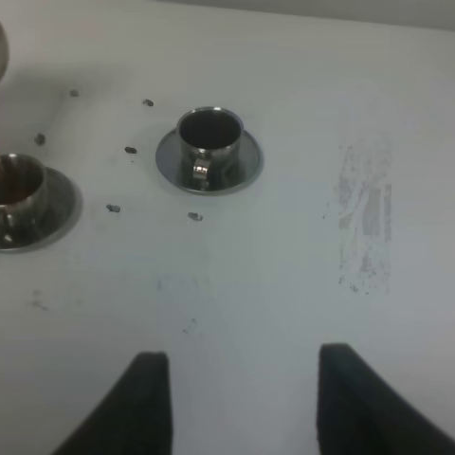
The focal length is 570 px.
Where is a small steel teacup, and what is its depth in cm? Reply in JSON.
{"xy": [209, 132], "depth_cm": 49.9}
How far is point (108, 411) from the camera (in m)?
0.09
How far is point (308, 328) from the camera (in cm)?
41.2
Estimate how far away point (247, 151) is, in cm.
52.2
